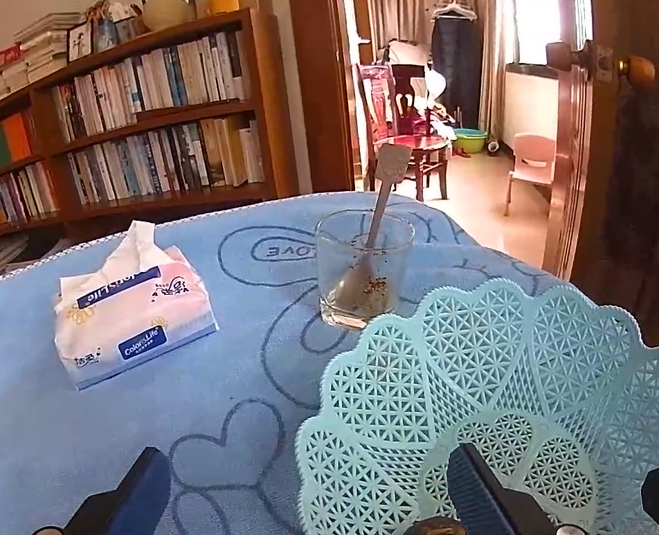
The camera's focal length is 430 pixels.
- I'm trying to figure out if the spot at pixel <154, 135> or the spot at pixel <467, 293> is closer to the camera. Which? Answer in a sentence.
- It's the spot at pixel <467, 293>.
- I'm trying to figure out if the spot at pixel <441, 459> or the spot at pixel <229, 135> is closer to the camera. Which? Answer in a sentence.
- It's the spot at pixel <441, 459>.
- I'm trying to figure out if the spot at pixel <257, 217> or the spot at pixel <417, 410> is closer to the camera. Which? Answer in a sentence.
- It's the spot at pixel <417, 410>.
- Distance from camera to the spot at pixel <203, 459>: does it exceed 10 cm?
- yep
- Straight-line distance, the spot at pixel <417, 410> to the spot at pixel <257, 217>? I need it in centimetres. Tell me briefly.
- Around 30.1 cm, point to point.
